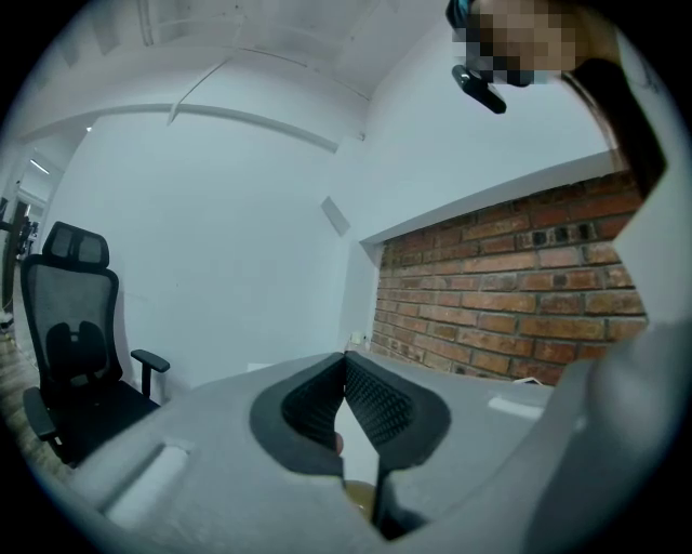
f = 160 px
**Question:** Which is nearest the camera out of the point at column 487, row 194 and the point at column 224, row 320?
(1) the point at column 487, row 194 (2) the point at column 224, row 320
**Answer:** 1

**Question:** how far is it the point at column 487, row 212 to the point at column 301, row 268
(1) 53.9 centimetres (2) 86.5 centimetres
**Answer:** 2

**Question:** Guess how far the point at column 424, row 220 is from the lens.
(1) 55.5 centimetres (2) 31.8 centimetres
**Answer:** 1

**Question:** Am I right that the point at column 473, row 307 is closer to the camera than the point at column 301, row 268, or not?
(1) No (2) Yes
**Answer:** 2

**Question:** The point at column 487, row 212 — depth?
(1) 42.9 centimetres (2) 73.9 centimetres (3) 127.0 centimetres (4) 25.0 centimetres
**Answer:** 1

**Question:** please estimate depth for the point at column 388, row 149
(1) 313.4 centimetres (2) 155.0 centimetres (3) 76.7 centimetres (4) 633.7 centimetres
**Answer:** 3

